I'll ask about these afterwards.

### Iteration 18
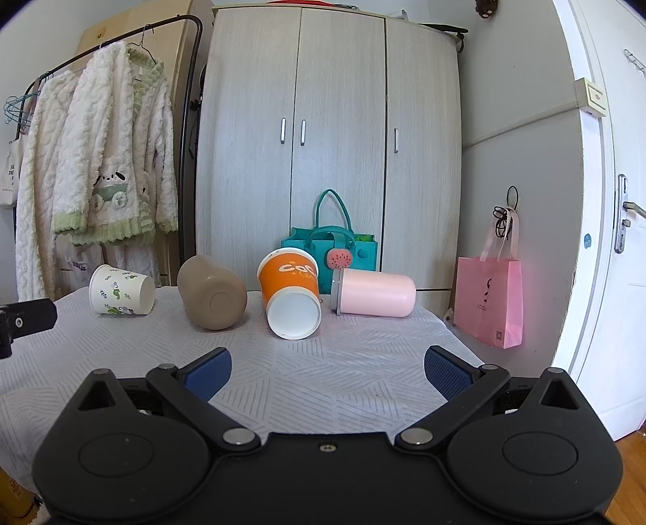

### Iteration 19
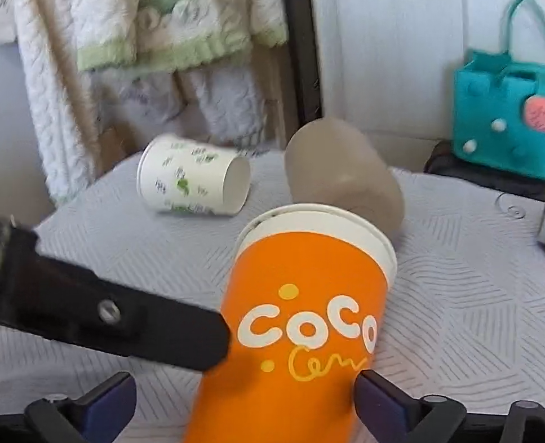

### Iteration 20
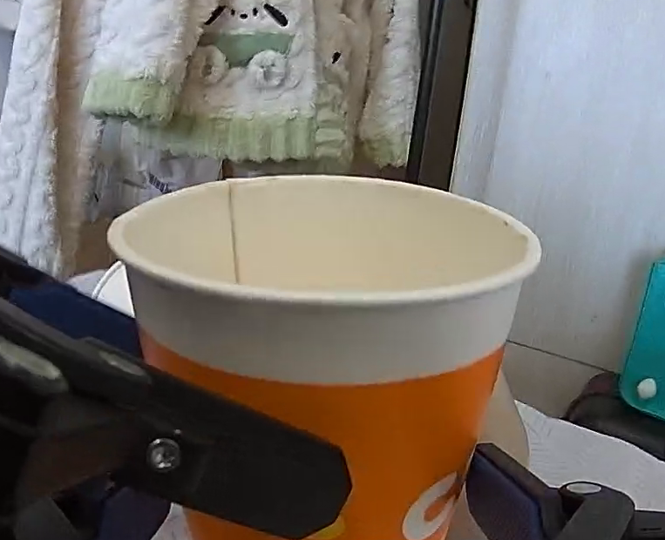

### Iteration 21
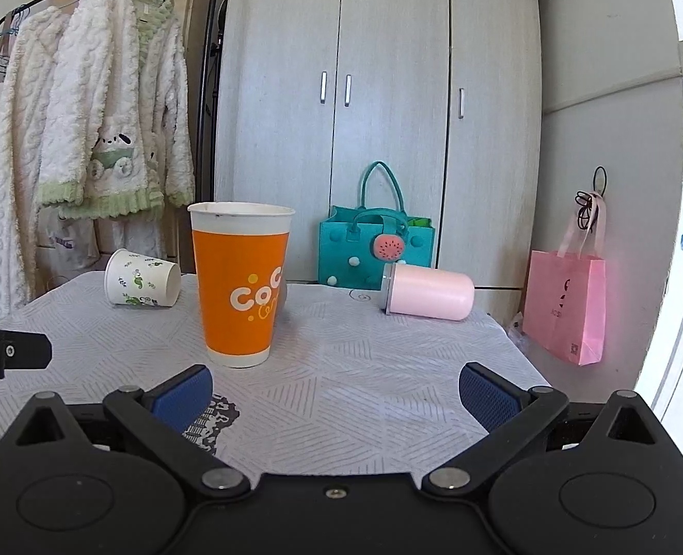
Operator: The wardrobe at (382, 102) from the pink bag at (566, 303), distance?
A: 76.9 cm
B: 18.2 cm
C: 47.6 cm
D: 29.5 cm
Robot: A
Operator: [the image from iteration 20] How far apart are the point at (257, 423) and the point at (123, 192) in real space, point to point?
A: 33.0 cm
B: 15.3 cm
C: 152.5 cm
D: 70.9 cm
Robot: C
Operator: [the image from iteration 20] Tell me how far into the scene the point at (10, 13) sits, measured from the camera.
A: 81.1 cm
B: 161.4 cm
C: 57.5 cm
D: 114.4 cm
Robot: D
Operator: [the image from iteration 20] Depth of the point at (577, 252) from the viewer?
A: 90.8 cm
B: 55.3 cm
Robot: A
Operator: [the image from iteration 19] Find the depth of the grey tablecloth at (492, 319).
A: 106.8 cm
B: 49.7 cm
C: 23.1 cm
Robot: C
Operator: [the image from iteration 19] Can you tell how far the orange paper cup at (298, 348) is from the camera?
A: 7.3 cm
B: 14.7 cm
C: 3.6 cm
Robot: B
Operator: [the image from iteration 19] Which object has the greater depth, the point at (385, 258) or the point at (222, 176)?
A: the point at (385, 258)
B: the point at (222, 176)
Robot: B
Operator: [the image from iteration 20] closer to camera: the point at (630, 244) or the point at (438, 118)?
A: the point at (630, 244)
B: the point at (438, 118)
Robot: A
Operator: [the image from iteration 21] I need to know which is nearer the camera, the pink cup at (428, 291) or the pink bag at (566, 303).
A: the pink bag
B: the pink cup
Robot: B
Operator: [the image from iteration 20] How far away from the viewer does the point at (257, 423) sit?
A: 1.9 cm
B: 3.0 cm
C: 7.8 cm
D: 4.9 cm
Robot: C
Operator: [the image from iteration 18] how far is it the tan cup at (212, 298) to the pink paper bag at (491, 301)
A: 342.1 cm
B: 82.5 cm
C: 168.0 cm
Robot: B
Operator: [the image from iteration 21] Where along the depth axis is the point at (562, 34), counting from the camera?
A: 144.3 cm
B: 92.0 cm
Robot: B
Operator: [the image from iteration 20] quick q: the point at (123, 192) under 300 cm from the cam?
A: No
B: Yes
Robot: B
